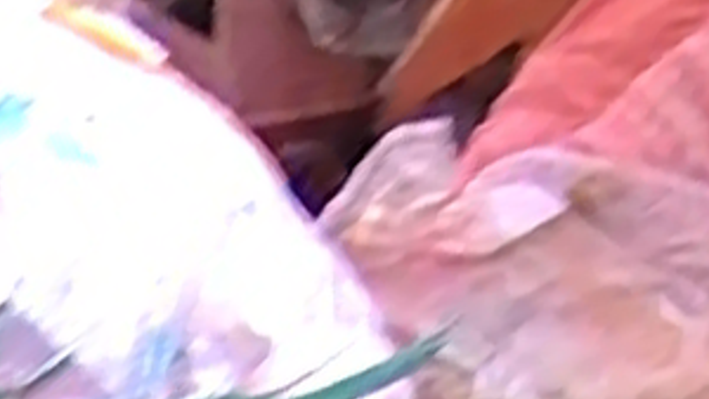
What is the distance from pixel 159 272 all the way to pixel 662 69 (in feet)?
2.009

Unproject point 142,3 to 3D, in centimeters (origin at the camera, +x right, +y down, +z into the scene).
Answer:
(-27.4, -25.4, 214.2)

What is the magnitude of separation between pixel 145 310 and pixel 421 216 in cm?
41.3

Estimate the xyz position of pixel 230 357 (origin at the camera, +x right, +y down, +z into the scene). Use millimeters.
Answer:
(-83, 105, 1096)

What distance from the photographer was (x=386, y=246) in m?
1.489

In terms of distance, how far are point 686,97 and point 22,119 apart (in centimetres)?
63.0

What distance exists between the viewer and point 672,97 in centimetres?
151.6

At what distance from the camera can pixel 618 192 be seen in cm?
146.8

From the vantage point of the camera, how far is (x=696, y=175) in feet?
4.851

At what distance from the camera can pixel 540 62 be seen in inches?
71.96

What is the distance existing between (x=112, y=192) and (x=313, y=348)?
176 mm

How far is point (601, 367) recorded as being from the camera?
134.5 cm

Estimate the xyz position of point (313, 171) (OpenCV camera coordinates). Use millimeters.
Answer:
(-56, -38, 2233)

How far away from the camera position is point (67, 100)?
121.3 cm

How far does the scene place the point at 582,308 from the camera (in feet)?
4.398

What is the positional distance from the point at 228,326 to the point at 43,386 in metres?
0.225

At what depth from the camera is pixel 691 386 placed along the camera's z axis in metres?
1.335

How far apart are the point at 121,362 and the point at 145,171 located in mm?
155
